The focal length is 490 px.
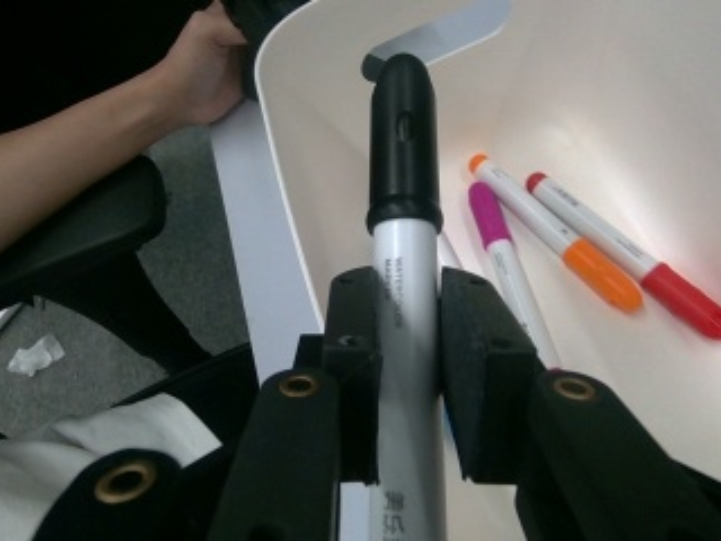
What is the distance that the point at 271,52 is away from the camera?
0.224 meters

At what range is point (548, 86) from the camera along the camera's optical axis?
30.1cm

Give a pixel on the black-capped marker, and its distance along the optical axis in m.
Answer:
(404, 260), 0.099 m

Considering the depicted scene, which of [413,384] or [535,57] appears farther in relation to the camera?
[535,57]

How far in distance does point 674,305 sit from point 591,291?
0.134 ft

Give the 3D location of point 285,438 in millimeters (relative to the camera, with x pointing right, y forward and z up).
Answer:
(-9, 58, -20)

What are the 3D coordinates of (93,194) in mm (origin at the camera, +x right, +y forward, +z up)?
(-207, 378, 59)

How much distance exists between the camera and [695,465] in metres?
0.235

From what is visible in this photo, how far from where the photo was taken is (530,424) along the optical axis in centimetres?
6.6

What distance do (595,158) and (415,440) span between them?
0.914 ft

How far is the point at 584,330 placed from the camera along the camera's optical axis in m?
0.272

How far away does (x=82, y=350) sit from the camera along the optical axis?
121.1cm

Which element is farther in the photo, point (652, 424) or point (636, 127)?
point (636, 127)

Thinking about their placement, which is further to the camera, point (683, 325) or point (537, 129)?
point (537, 129)

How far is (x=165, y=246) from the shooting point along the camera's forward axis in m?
1.289

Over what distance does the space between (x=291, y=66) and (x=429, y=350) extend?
19.1 cm

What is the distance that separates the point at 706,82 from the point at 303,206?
185 mm

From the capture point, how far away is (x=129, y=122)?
367 mm
